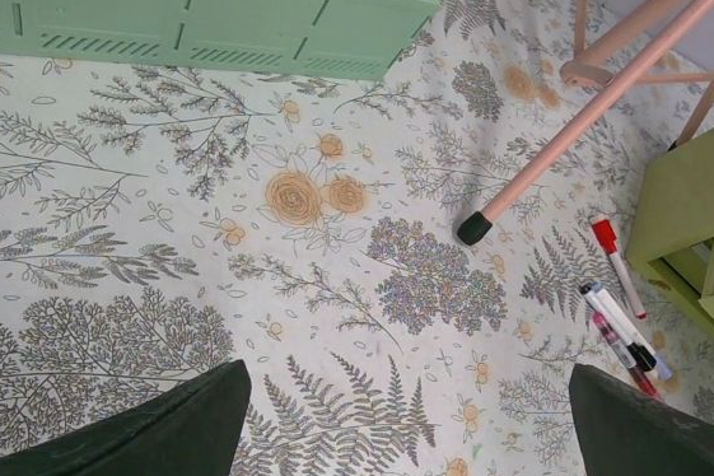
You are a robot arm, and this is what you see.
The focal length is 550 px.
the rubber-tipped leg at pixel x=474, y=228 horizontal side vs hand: right
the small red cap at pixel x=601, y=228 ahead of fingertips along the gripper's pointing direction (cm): 32
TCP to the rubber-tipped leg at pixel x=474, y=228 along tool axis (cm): 24
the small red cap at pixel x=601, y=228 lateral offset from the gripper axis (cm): right by 18
